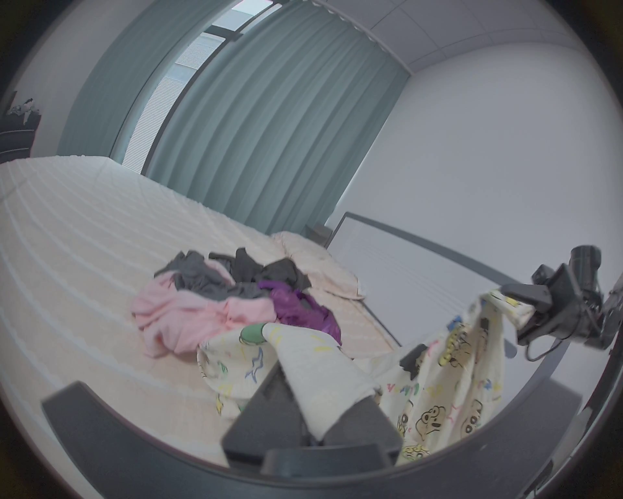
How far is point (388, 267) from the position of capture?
0.803 m

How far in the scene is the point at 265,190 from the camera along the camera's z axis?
1.406m

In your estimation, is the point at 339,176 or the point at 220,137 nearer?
the point at 220,137

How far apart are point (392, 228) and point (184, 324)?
97.4 cm

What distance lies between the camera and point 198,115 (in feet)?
3.286

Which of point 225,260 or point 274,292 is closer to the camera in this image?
point 274,292

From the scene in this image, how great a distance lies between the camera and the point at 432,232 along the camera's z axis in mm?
670

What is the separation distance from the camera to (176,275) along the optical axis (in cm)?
30.9

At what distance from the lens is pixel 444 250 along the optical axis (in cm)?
58.5

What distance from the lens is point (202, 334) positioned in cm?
20.6

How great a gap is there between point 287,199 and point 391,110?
5.122ft

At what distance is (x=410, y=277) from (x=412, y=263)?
6.6 cm

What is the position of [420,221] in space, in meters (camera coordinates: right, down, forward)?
(0.555, -0.144, 0.752)

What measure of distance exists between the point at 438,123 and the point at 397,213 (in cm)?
76.0

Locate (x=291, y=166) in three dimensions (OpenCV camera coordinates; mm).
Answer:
(-174, -737, 1396)

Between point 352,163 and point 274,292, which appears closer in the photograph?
point 274,292

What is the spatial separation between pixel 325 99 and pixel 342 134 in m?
0.364

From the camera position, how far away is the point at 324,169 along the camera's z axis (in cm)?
151.8

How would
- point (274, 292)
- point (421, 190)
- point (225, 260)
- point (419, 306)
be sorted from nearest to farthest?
point (274, 292) → point (225, 260) → point (419, 306) → point (421, 190)

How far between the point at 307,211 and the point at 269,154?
0.635m

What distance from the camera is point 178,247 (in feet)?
1.487

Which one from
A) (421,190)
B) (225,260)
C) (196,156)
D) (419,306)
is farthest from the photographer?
(196,156)

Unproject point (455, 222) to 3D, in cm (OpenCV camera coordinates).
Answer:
(62.7, -11.9, 58.3)
